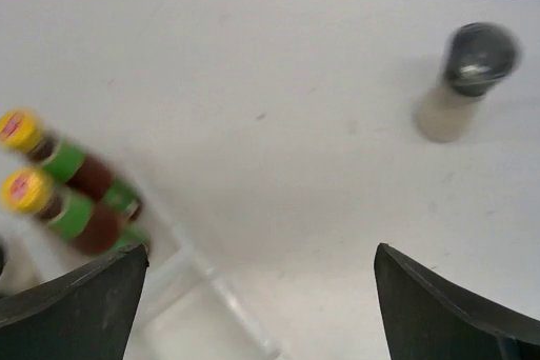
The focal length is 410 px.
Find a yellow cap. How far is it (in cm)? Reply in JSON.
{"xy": [26, 191], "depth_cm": 28.9}
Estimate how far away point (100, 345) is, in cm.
11.4
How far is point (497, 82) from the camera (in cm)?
37.3
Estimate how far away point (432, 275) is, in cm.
11.5
